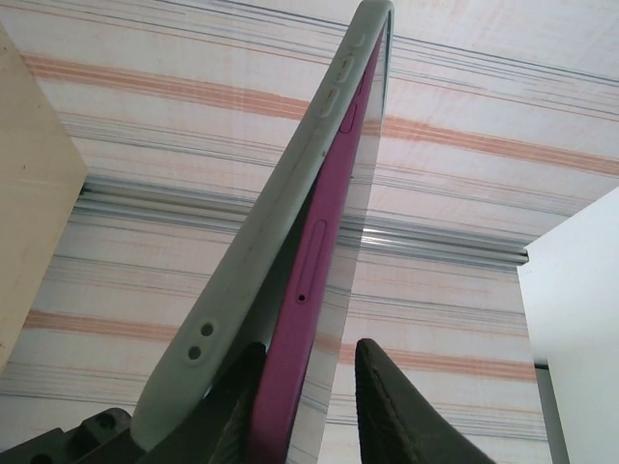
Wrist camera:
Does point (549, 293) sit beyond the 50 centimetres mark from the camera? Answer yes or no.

yes

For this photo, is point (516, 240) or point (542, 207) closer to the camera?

point (542, 207)

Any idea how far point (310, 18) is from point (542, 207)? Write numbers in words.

fifty-seven centimetres

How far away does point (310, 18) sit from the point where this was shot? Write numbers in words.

forty-two centimetres

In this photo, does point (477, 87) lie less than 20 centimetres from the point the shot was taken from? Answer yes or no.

no

